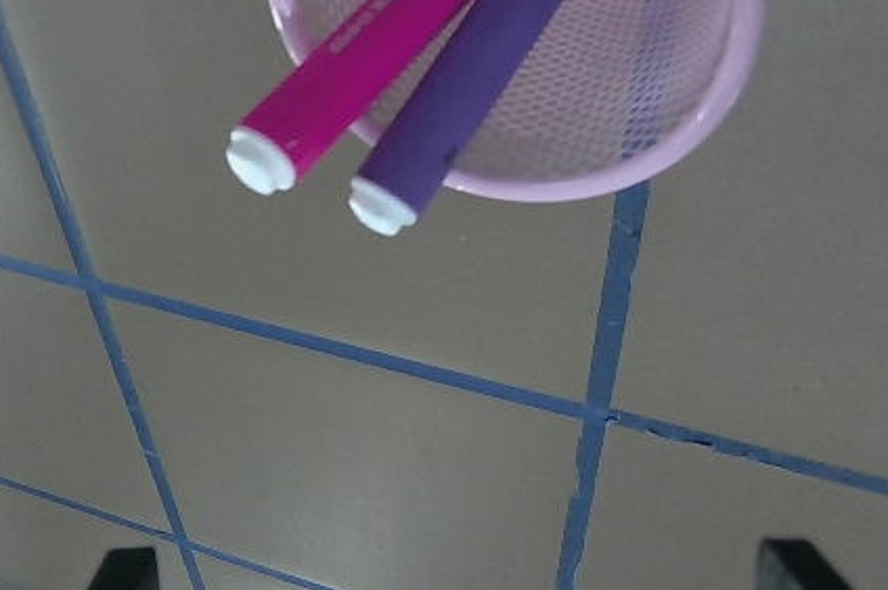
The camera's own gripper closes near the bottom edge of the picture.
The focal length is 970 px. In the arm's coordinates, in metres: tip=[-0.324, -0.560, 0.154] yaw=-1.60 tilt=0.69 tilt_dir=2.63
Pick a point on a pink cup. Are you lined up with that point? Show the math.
Pink cup: at (656, 63)
Spot straight below the gripper: (630, 49)
Error right in the picture ~ 0.011 m
Error up in the picture ~ 0.036 m
Picture right, in the arm's axes = (cos(yaw), sin(yaw)) = (cos(-1.60), sin(-1.60)) = (-0.029, -1.000)
Picture up, in the arm's axes = (-sin(yaw), cos(yaw)) = (1.000, -0.029)
Move = error right * picture right + error up * picture up = 0.011 * (-0.029, -1.000) + 0.036 * (1.000, -0.029) = (0.036, -0.012) m
Target = tip + move = (-0.324, -0.560) + (0.036, -0.012) = (-0.288, -0.572) m
Length of the move = sqrt(0.036**2 + (-0.012)**2) = 0.038 m
Lined up (within 0.02 m)? 0.038 >= 0.02, so no
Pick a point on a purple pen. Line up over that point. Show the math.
Purple pen: at (503, 26)
Spot straight below the gripper: (630, 49)
Error right in the picture ~ -0.012 m
Error up in the picture ~ 0.067 m
Picture right, in the arm's axes = (cos(yaw), sin(yaw)) = (cos(-1.60), sin(-1.60)) = (-0.029, -1.000)
Picture up, in the arm's axes = (-sin(yaw), cos(yaw)) = (1.000, -0.029)
Move = error right * picture right + error up * picture up = -0.012 * (-0.029, -1.000) + 0.067 * (1.000, -0.029) = (0.067, 0.010) m
Target = tip + move = (-0.324, -0.560) + (0.067, 0.010) = (-0.257, -0.550) m
Length of the move = sqrt(0.067**2 + 0.010**2) = 0.068 m
Lined up to begin with (within 0.02 m)? 0.068 >= 0.02, so no
